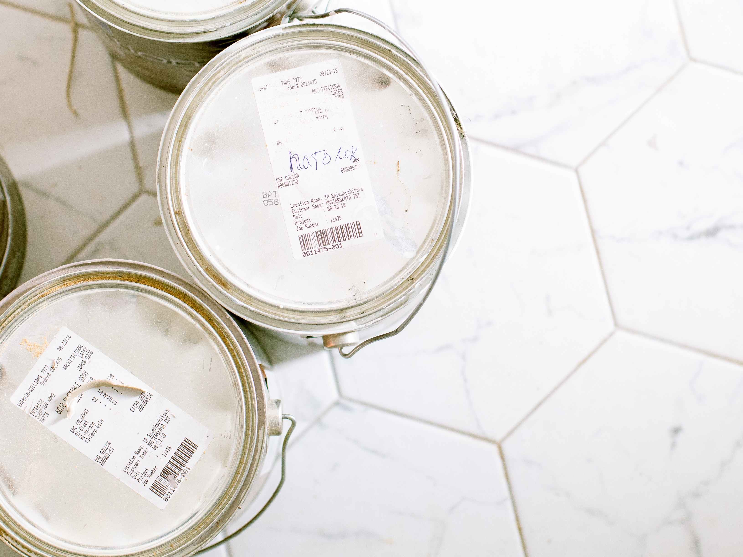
Can you tell how far the spot at (392,459) is from the camera?

~0.698 m

What's the distance to the white paint label at (112,416) from the camera position?

~0.540 m

At what distance from the camera does the spot at (661,210) appear?

~0.727 m

